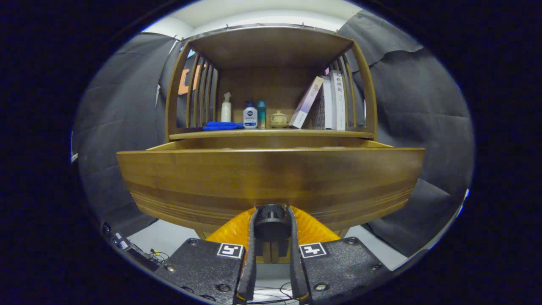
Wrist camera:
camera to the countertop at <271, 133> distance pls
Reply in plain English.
From the look of it, the countertop at <271, 133> is 282 mm from the camera.
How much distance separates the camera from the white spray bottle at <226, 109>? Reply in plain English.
The photo places the white spray bottle at <226, 109> at a depth of 547 mm.
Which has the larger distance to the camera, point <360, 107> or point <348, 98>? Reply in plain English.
Of the pair point <360, 107> and point <348, 98>, the one farther out is point <360, 107>.
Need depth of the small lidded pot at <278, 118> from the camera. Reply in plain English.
The small lidded pot at <278, 118> appears at a camera distance of 533 mm.
